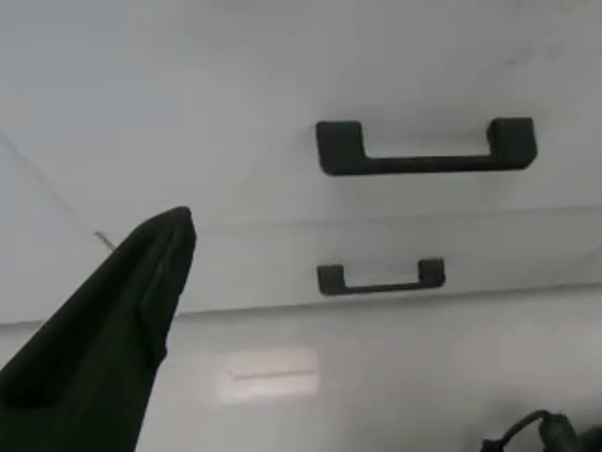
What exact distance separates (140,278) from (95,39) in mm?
128

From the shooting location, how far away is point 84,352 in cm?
9.3

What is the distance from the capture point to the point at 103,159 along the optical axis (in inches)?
10.77

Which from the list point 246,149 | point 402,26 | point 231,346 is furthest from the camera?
point 231,346

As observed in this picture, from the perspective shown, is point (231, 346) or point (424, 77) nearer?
point (424, 77)

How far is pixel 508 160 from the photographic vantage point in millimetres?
269

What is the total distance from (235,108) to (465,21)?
95 mm

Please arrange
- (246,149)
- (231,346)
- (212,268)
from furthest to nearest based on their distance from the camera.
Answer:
1. (231,346)
2. (212,268)
3. (246,149)

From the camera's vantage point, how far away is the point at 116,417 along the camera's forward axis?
0.307 feet

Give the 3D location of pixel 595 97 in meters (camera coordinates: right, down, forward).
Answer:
(0.127, -0.056, 0.249)

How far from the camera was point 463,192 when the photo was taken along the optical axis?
1.064ft

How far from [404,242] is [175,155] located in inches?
6.74

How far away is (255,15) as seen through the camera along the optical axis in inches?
7.96

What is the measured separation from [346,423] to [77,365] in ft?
2.05

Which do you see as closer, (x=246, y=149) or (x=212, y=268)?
(x=246, y=149)

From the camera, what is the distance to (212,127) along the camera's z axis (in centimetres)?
25.7

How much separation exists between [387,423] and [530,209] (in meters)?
0.40

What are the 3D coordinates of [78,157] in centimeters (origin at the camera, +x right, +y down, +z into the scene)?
(-9.3, -2.8, 27.1)

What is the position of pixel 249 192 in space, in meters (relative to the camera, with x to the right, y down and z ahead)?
(-0.025, -0.016, 0.311)

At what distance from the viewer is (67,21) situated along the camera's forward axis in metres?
0.20

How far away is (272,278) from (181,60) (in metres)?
0.23

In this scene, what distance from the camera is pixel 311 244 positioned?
0.38m

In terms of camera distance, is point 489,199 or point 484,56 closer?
point 484,56
